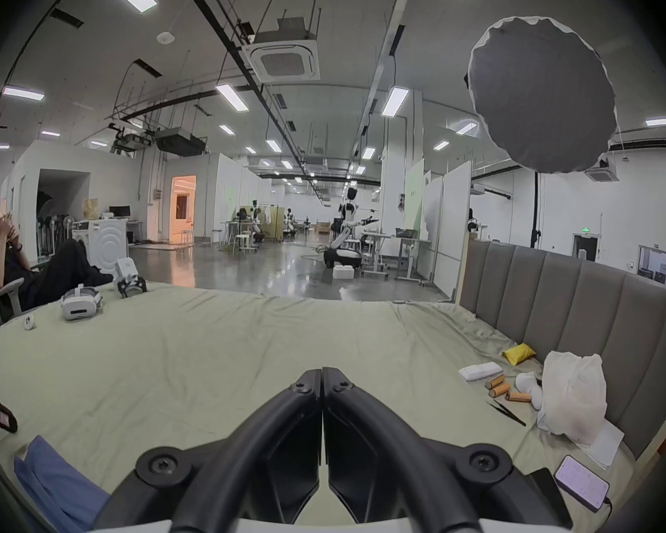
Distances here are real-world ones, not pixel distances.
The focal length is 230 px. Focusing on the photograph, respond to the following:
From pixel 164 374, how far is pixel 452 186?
338.8 cm

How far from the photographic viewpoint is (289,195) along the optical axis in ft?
23.051

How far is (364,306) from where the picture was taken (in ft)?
3.307

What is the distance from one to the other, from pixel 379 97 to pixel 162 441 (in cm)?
717.0

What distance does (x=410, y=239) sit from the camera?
366.2cm

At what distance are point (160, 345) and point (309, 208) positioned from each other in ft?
22.606

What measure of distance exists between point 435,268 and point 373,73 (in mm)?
4729

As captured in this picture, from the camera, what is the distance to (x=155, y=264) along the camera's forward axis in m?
3.549

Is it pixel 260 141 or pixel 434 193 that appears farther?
pixel 260 141

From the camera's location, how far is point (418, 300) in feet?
8.956

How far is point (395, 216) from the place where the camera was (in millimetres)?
5668

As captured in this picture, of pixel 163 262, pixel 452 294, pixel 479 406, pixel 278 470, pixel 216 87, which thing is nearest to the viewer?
pixel 278 470

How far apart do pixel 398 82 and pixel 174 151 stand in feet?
22.268

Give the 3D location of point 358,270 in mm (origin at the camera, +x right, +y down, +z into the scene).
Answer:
(461, 64, 4075)

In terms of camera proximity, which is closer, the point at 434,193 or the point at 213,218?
the point at 434,193

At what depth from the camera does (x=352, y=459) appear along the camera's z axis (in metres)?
0.064

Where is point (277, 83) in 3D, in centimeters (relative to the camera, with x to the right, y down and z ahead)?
(-147.7, -507.5, 485.7)

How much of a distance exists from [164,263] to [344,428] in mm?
4920

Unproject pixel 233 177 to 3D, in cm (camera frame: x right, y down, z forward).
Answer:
(-326.0, -295.2, 664.7)

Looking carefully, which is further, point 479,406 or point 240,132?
point 240,132

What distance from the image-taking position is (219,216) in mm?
6299

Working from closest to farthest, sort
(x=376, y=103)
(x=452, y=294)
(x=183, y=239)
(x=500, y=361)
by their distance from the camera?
(x=500, y=361) → (x=452, y=294) → (x=376, y=103) → (x=183, y=239)

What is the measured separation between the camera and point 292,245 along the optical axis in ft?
21.850
